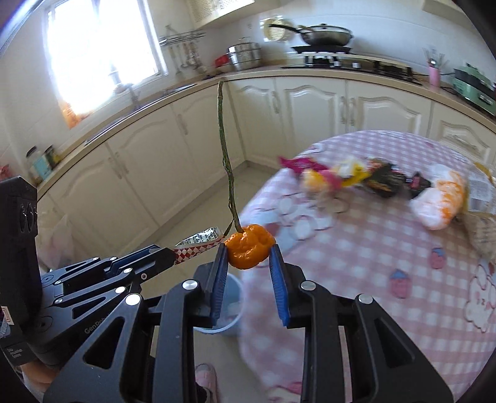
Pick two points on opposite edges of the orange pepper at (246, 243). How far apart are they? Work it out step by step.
Actual span ≈ 2.5 cm
Edges: (239, 232), (260, 262)
Span in pixels = sqrt((260 - 239)^2 + (262 - 232)^2) = 37 px
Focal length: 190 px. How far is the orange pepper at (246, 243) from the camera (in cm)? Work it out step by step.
Depth = focal length * actual span / span in pixels = 190 * 2.5 / 37 = 12.8 cm
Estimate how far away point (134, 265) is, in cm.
12.4
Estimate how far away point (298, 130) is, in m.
1.04
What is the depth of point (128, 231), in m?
1.04
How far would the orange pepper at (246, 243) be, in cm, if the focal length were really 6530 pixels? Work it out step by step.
Depth = focal length * actual span / span in pixels = 6530 * 2.5 / 37 = 441.2 cm
